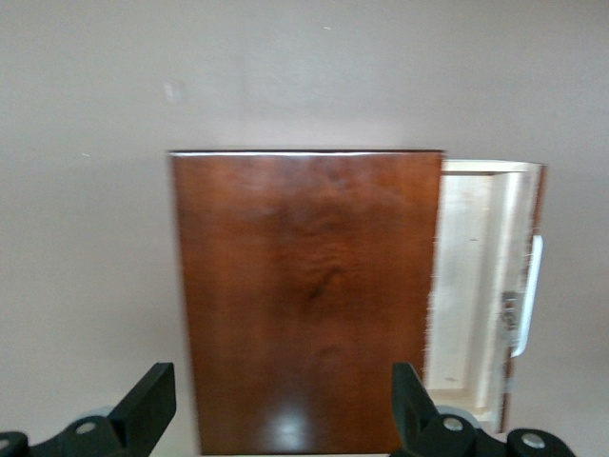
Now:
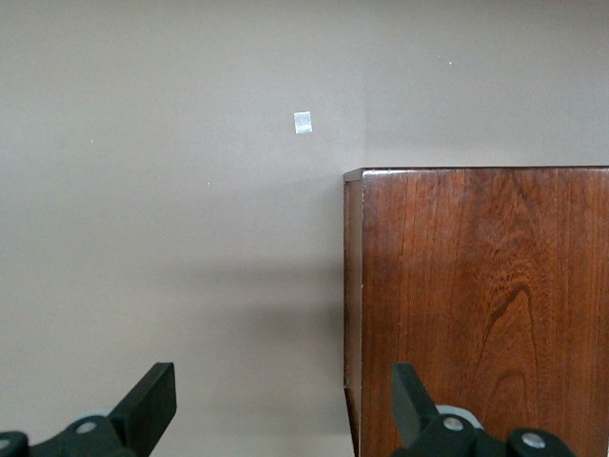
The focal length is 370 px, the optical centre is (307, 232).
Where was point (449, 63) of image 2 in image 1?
[327, 28]
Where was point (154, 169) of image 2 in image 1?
[29, 139]
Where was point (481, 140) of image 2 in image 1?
[362, 112]
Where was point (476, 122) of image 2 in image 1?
[356, 92]
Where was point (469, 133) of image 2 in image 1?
[349, 104]
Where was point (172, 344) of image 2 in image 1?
[66, 309]
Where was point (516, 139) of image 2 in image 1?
[397, 111]
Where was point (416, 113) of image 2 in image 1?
[293, 83]
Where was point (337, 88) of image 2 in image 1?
[210, 54]
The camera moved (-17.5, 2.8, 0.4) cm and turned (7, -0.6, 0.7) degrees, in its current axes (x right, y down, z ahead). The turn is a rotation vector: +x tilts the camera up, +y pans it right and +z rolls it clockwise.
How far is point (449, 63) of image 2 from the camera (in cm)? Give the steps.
In image 1: (327, 28)
Lens distortion: small
Without the rotation = (327, 28) rotated by (-7, 0.6, -0.7) degrees = (328, 83)
Disparity in x = 328 - 449 = -121 px
Pixels from centre = 328 - 307 = 21 px
Depth = (focal length * move right - pixels from centre * move ahead) / disparity = (370 * (-17.5) - 21 * 0.4) / (-121) = (-6475 - 8.4) / (-121) = -6483.4 / (-121) = 53.6 cm
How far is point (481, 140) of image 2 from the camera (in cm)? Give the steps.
In image 1: (362, 112)
Lens distortion: small
Without the rotation = (362, 112) rotated by (-7, 0.6, -0.7) degrees = (363, 159)
Disparity in x = 363 - 481 = -118 px
Pixels from centre = 363 - 307 = 56 px
Depth = (focal length * move right - pixels from centre * move ahead) / disparity = (370 * (-17.5) - 56 * 0.4) / (-118) = (-6475 - 22.4) / (-118) = -6497.4 / (-118) = 55.1 cm
